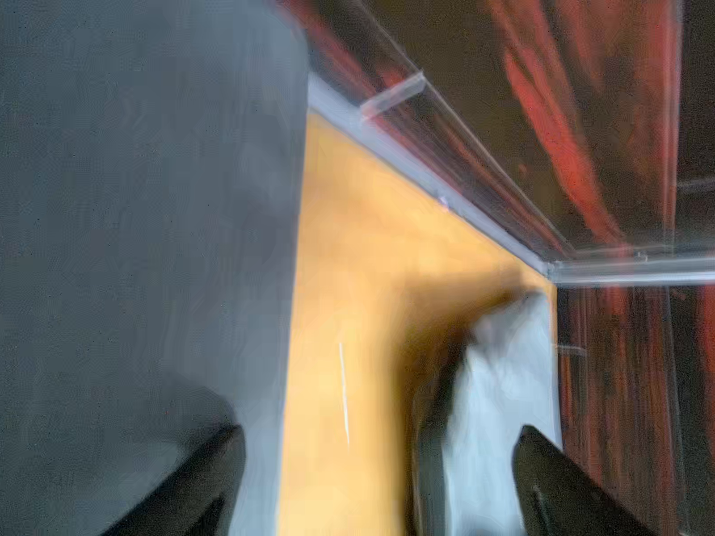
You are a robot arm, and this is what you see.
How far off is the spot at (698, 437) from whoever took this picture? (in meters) 0.406 m.
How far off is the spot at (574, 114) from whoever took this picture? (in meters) 0.190 m.
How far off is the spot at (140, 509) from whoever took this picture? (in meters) 0.064 m.
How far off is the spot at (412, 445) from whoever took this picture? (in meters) 0.220 m.
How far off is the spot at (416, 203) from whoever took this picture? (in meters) 0.244 m.
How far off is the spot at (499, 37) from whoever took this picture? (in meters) 0.147 m.
